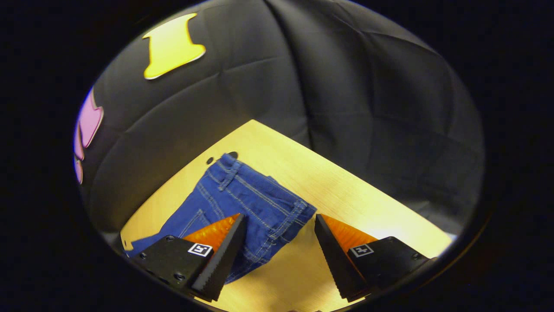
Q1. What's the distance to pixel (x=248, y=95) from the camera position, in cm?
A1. 35.1 centimetres.

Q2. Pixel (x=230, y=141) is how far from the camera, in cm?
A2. 35.9 centimetres.

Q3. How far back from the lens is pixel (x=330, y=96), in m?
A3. 0.392 metres.

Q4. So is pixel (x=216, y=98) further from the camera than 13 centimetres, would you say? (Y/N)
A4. Y.

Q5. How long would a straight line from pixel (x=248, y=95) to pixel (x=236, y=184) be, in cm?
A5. 29.8 centimetres.

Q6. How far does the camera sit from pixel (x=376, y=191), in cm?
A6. 14.8 centimetres.

